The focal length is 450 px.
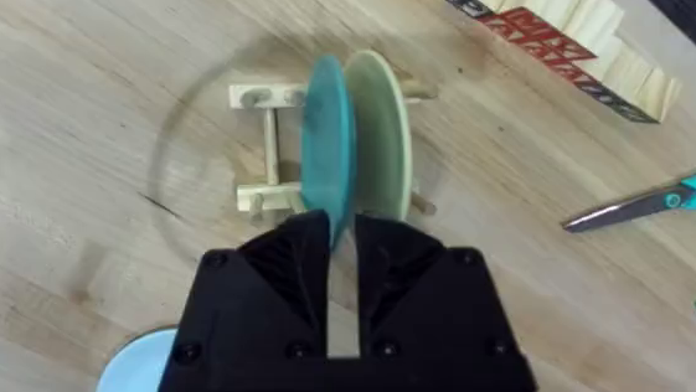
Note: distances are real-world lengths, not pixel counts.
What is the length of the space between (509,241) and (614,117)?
125 millimetres

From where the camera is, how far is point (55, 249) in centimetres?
30.0

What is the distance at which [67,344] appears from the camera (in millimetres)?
315

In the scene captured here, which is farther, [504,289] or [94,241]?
[504,289]

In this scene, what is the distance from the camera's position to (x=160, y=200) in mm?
305

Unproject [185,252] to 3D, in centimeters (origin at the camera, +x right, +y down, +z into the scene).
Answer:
(-11.4, 4.0, 31.6)

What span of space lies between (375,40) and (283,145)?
0.312 ft

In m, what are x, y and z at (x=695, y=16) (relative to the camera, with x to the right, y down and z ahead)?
(0.980, -0.507, 1.295)

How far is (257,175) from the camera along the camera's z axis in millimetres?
313

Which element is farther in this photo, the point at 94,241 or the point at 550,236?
the point at 550,236

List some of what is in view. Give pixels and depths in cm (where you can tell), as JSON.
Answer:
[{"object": "turquoise plate", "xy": [324, 144]}, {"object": "cream-yellow plate", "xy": [379, 133], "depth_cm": 23.1}, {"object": "dish rack", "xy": [268, 150], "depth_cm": 30.1}]

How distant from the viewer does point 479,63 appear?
324mm

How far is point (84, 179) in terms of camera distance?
0.294 meters

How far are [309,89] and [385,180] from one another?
0.267ft

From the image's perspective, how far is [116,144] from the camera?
11.52 inches

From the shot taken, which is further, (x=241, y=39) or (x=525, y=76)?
(x=525, y=76)

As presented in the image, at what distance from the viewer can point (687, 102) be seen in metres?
0.361

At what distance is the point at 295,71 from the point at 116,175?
13.8 cm
